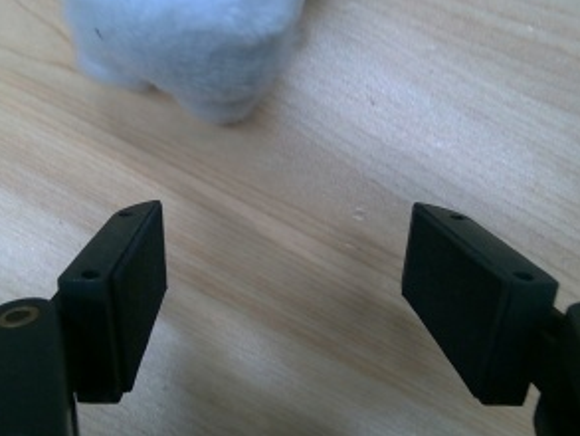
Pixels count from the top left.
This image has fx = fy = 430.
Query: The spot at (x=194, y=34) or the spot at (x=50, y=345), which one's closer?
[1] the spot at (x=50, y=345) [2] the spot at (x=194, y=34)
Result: [1] the spot at (x=50, y=345)
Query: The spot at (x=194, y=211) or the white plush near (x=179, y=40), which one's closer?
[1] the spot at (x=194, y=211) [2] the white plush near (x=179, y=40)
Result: [2] the white plush near (x=179, y=40)
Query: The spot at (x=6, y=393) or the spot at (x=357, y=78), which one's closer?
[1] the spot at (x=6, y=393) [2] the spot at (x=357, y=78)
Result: [1] the spot at (x=6, y=393)
